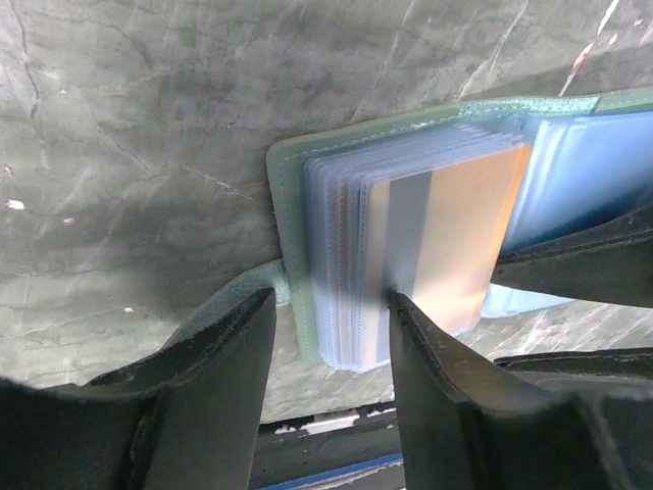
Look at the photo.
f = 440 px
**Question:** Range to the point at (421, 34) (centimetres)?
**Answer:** The point at (421, 34) appears at a camera distance of 11.2 cm.

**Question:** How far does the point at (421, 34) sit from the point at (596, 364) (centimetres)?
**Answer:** Going straight from the point at (596, 364) to the point at (421, 34) covers 10.6 cm.

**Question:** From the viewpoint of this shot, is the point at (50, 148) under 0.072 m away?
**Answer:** no

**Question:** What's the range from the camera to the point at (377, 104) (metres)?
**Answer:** In this image, the depth of the point at (377, 104) is roughly 0.121 m.

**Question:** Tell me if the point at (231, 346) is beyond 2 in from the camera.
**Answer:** yes

